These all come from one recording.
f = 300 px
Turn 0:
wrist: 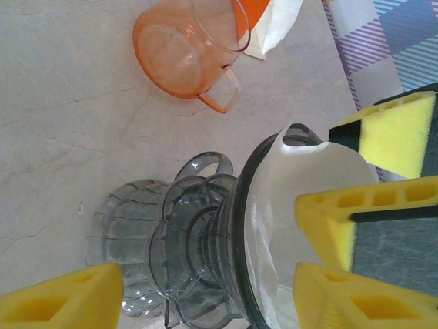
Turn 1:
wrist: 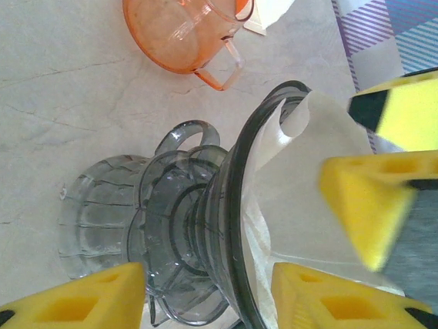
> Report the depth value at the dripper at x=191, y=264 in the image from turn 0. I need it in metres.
0.170
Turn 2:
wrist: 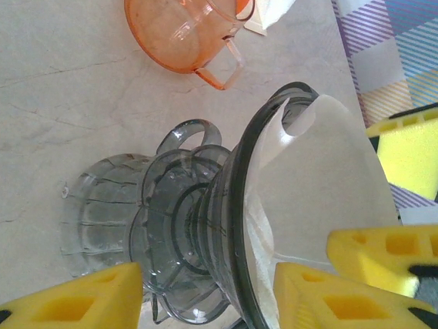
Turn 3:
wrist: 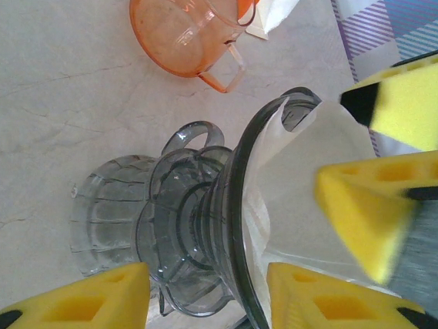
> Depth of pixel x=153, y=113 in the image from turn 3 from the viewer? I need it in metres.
0.282
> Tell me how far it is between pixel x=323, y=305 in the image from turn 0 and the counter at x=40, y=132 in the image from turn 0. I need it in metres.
0.232
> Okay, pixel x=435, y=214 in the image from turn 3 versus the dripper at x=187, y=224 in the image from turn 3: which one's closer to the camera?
pixel x=435, y=214 in the image from turn 3
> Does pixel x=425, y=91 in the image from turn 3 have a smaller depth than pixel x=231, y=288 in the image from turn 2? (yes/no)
No
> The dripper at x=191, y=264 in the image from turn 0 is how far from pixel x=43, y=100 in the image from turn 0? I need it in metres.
0.177
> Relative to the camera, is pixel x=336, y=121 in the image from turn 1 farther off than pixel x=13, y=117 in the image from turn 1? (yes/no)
No
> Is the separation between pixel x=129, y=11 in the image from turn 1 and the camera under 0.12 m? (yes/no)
No
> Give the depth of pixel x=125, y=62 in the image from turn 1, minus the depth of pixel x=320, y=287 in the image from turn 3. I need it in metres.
0.191
